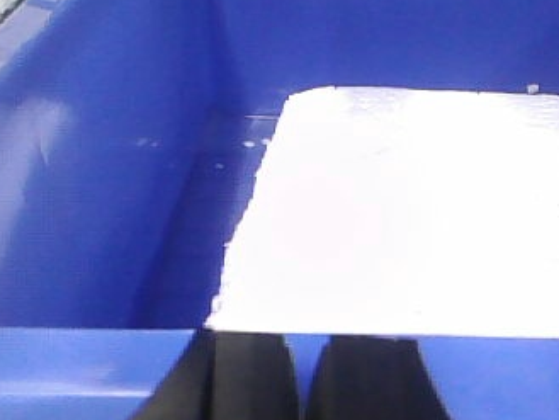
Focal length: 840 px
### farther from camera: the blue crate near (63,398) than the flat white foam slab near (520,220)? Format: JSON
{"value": false}

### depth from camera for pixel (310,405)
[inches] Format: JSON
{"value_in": 4}

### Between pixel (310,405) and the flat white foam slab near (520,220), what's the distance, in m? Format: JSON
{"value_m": 0.26}

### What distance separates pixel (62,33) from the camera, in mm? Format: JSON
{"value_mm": 300}

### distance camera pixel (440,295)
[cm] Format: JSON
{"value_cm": 30}

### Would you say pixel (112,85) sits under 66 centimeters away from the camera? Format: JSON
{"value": true}

